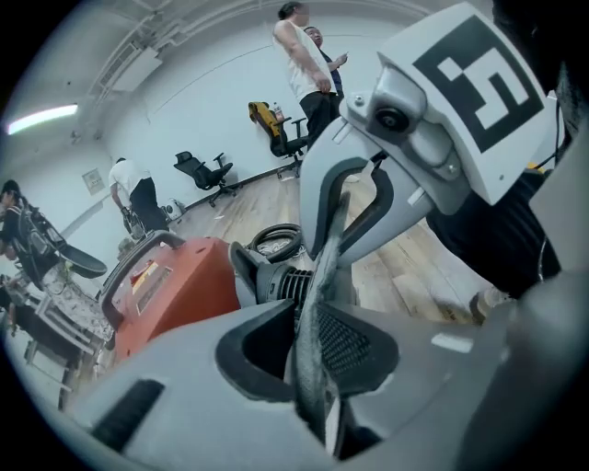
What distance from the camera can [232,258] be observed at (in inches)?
4.88

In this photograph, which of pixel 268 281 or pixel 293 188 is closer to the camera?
pixel 268 281

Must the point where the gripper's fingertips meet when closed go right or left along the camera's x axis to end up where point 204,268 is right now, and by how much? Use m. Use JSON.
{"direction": "left", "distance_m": 0.096}

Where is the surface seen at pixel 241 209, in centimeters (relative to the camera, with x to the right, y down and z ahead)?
(-65.1, -27.3, 149.3)

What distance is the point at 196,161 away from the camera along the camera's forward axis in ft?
6.645

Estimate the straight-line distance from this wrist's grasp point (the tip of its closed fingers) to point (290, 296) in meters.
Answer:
0.031

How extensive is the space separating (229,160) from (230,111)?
853 mm

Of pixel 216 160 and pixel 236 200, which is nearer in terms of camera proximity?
pixel 236 200

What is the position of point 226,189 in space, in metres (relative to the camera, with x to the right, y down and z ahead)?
(-1.270, -0.763, 2.225)

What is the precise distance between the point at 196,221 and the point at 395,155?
7.617 feet

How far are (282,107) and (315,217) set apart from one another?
2626 mm

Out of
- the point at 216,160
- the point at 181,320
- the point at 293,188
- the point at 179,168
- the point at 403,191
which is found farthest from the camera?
the point at 216,160

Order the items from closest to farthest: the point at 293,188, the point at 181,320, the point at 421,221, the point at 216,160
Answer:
the point at 181,320 < the point at 421,221 < the point at 293,188 < the point at 216,160

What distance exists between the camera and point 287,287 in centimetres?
13.5

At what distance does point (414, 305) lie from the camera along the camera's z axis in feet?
1.175

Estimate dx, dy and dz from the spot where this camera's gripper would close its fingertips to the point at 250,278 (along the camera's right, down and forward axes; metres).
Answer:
(-0.056, -0.008, 0.021)

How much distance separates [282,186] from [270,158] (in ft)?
3.266

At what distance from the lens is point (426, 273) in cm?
42.0

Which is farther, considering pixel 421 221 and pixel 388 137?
pixel 421 221

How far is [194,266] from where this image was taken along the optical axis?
11.0 centimetres

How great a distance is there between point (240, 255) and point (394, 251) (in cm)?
64.2

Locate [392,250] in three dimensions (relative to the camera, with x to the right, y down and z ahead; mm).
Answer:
(420, 79, 557)

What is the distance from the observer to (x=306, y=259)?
0.662 m

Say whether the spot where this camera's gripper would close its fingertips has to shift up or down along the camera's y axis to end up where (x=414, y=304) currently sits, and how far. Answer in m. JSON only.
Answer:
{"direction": "down", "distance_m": 0.191}

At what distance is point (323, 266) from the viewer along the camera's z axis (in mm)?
126

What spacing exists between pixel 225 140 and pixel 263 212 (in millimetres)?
1881

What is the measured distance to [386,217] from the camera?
0.352 feet
